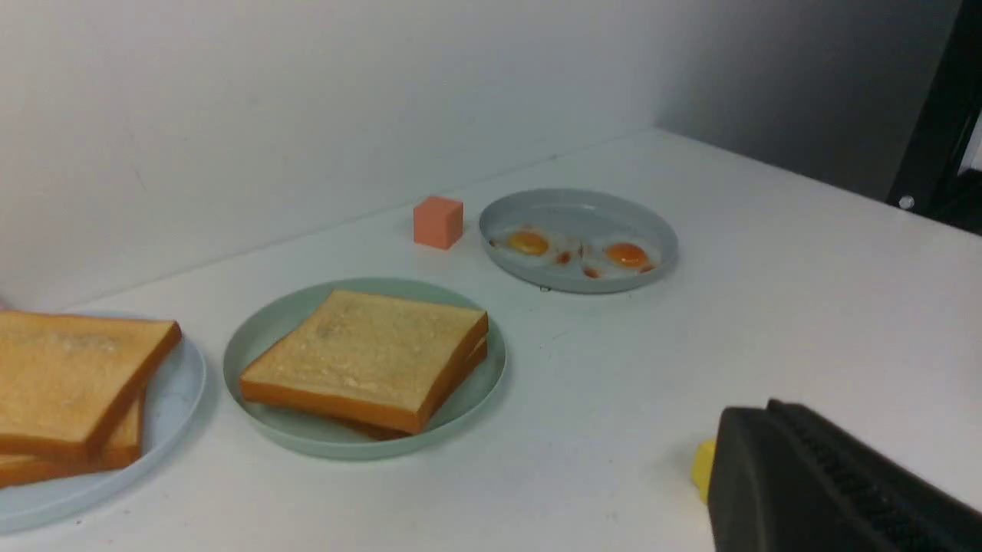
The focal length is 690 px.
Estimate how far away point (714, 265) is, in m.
0.638
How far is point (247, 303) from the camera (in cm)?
54.5
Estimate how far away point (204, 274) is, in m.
0.579
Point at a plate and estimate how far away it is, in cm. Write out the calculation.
Location: (588, 215)
Edge pixels: (481, 232), (677, 250)
Size in pixels = √((677 − 481)² + (250 − 232)²) = 197 px
Real size ≈ 18.3 cm
Depth = focal length × real size ÷ size in pixels = 690 × 18.3 ÷ 197 = 64.1 cm
